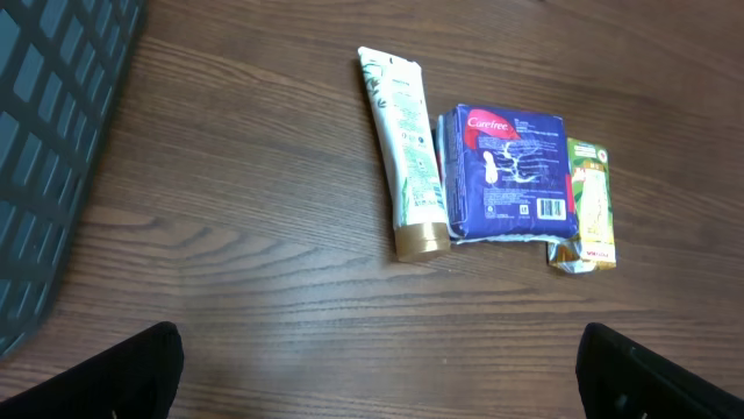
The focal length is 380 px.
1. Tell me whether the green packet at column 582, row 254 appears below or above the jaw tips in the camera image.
In the camera image, the green packet at column 582, row 254 is above the jaw tips.
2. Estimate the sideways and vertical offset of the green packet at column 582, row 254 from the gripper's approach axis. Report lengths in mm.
Move the gripper 206 millimeters right and 130 millimeters down.
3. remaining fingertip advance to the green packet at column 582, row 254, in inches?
Close to 9.6 inches.
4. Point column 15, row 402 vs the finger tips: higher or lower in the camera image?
Point column 15, row 402 is lower in the camera image.
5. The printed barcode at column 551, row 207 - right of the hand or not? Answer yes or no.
Yes
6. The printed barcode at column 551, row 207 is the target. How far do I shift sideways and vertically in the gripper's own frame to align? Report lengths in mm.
It's 165 millimeters right and 80 millimeters down.
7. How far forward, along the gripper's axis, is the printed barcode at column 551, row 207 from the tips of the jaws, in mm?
Still 245 millimeters.
